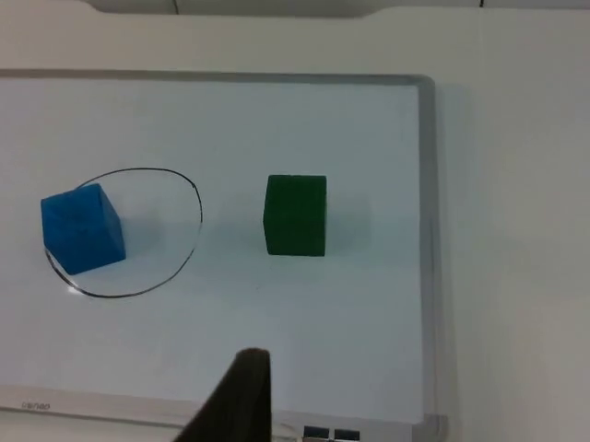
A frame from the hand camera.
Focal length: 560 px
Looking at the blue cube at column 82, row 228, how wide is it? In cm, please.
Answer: roughly 6.5 cm
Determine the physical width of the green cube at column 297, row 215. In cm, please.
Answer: It's about 4.8 cm across.
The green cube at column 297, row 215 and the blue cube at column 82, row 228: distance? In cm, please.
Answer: ~16.8 cm
